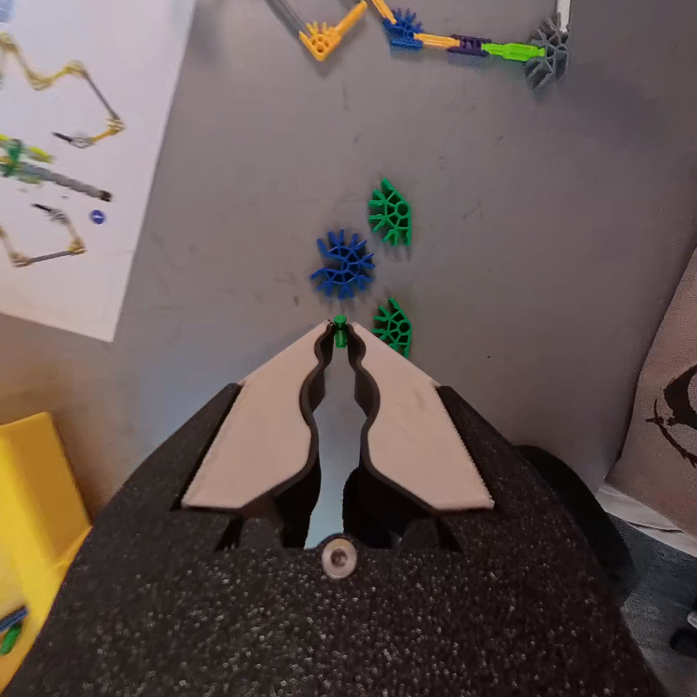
Estimate the camera's range to the point at (294,218). Tell me briefly.
Answer: The point at (294,218) sits 17.5 centimeters from the camera.
Estimate the camera's range to the grey table @ (498,166). Tell me briefly.
Answer: The grey table @ (498,166) sits 19.1 centimeters from the camera.
Estimate the camera's range to the blue snowflake connector @ (343,264). Tell me briefly.
Answer: The blue snowflake connector @ (343,264) sits 17.7 centimeters from the camera.
Estimate the camera's range to the point at (47,525). Tell me briefly.
Answer: The point at (47,525) sits 12.9 centimeters from the camera.
Estimate the camera's range to the point at (83,111). Tell me briefly.
Answer: The point at (83,111) sits 15.2 centimeters from the camera.
Estimate the camera's range to the point at (192,559). Tell me briefly.
Answer: The point at (192,559) sits 5.3 centimeters from the camera.
Find how much deeper the point at (656,24) is than the point at (463,442) in this image. Use a full sentence.
Answer: The additional distance from the camera to the point at (656,24), beyond the point at (463,442), is 11.6 centimeters.
